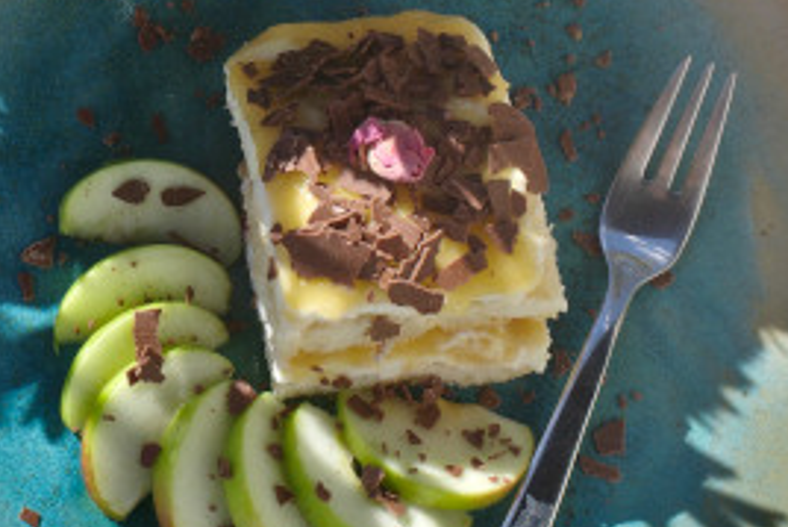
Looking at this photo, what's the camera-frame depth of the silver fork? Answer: About 0.528 m from the camera.
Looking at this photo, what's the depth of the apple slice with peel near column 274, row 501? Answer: About 0.516 m from the camera.
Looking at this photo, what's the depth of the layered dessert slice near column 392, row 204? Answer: About 0.523 m from the camera.
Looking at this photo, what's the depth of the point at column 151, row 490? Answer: About 0.522 m from the camera.
